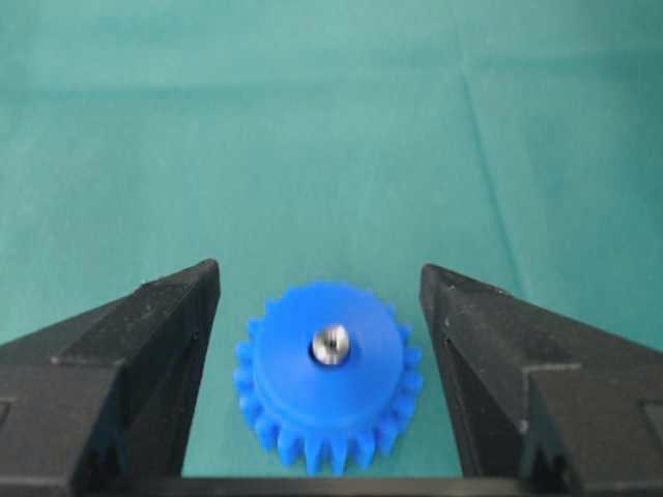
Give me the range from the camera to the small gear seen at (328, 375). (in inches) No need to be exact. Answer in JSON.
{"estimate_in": 8}

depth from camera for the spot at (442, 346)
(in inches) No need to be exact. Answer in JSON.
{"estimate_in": 6}

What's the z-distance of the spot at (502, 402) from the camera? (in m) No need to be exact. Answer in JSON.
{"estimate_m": 0.11}

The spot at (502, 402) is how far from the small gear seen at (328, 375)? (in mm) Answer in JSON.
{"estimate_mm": 106}

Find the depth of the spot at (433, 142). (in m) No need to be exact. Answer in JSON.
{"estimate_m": 0.31}

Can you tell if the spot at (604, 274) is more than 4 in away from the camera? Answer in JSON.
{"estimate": true}

